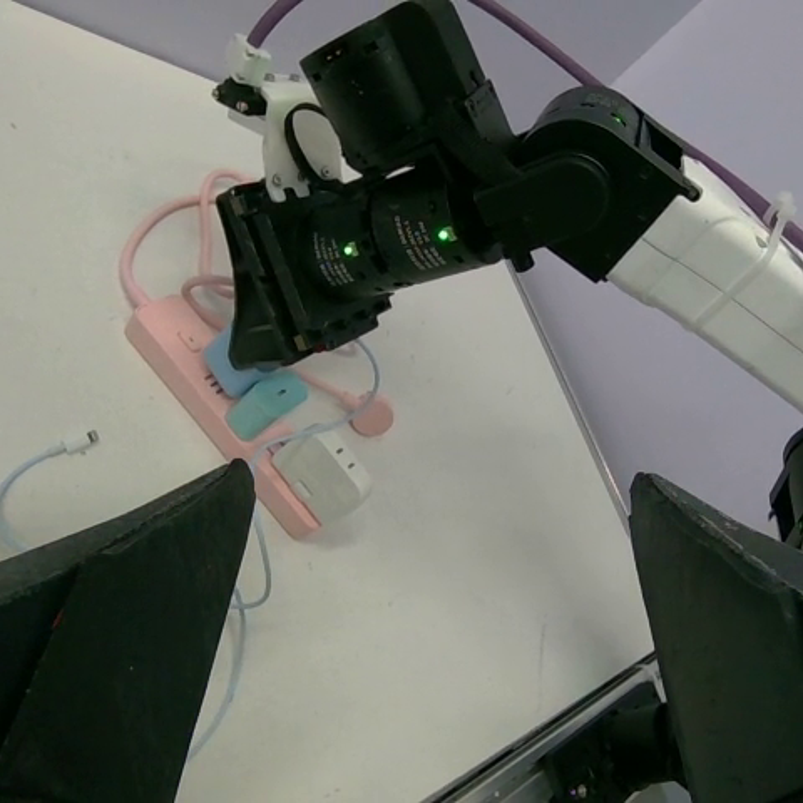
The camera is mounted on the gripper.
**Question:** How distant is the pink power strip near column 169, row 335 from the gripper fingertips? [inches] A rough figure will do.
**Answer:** approx. 15 in

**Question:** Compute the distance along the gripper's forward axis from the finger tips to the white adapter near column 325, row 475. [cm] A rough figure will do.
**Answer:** approx. 17 cm

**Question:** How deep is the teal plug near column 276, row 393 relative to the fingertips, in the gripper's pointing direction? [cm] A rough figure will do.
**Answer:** approx. 21 cm

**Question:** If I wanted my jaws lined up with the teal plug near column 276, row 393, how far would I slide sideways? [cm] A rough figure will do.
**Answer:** left by 13 cm

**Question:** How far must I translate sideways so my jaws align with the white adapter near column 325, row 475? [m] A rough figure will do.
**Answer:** left by 0.09 m

